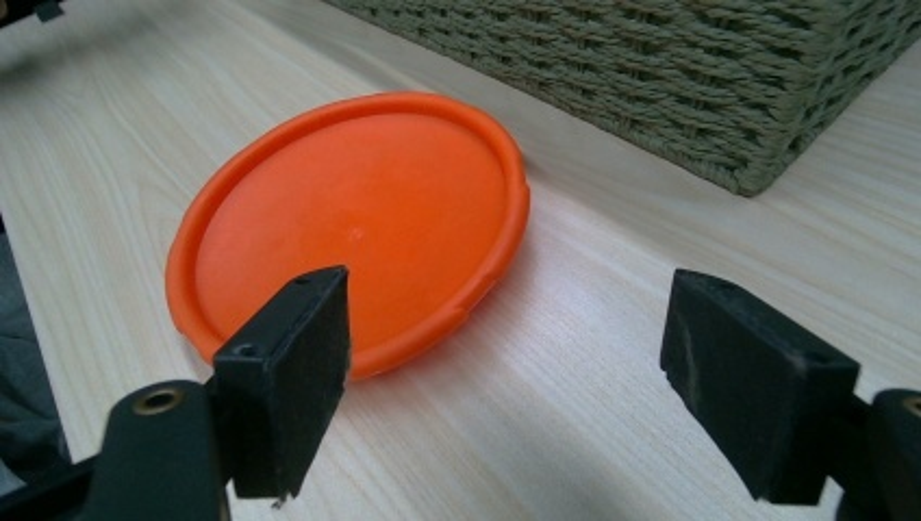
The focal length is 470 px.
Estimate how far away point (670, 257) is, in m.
0.176
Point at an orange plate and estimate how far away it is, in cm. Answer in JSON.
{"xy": [379, 187], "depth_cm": 21.5}
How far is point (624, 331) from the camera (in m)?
0.162
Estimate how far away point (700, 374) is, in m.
0.086
